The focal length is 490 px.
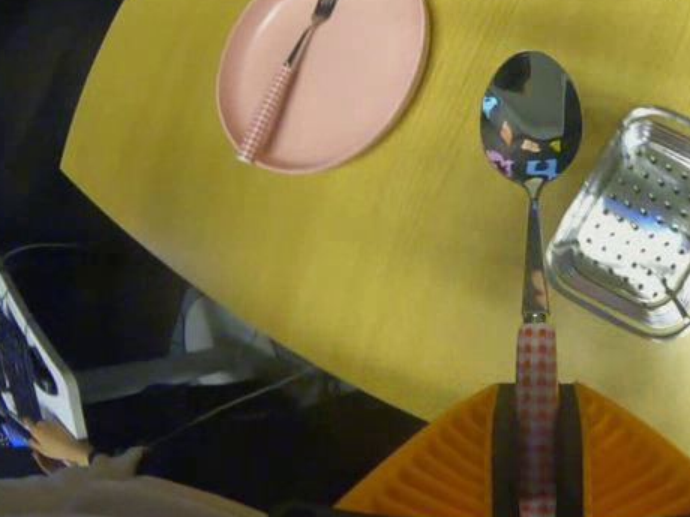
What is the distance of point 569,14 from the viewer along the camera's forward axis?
267mm

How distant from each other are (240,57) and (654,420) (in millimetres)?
466

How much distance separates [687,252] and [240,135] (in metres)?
0.36

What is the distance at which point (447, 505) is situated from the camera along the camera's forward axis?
8.7cm

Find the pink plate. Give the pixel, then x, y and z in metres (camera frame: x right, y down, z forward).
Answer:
[354, 92], at (0.001, -0.141, 0.355)

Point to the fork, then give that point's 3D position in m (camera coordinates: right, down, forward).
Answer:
[281,81], at (-0.062, -0.159, 0.381)

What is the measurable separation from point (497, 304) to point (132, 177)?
0.44 metres

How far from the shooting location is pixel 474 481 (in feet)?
0.31

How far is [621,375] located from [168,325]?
1473 mm

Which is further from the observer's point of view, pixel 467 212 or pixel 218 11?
pixel 218 11

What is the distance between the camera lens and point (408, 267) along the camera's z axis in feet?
1.14

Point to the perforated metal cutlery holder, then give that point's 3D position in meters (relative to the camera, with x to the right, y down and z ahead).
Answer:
(657,221), at (0.180, -0.023, 0.243)

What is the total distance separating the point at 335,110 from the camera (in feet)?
1.20

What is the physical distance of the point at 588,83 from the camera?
0.27 meters

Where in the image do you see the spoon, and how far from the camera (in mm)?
(533,137), 170 mm

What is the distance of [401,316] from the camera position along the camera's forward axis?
1.168 ft

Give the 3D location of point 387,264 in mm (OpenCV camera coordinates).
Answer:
(31, 5, 358)

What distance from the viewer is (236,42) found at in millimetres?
403

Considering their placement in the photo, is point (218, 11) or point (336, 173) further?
point (218, 11)

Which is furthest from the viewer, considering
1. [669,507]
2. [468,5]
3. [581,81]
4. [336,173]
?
[336,173]

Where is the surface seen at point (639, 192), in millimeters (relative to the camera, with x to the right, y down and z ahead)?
(170, -43, 247)
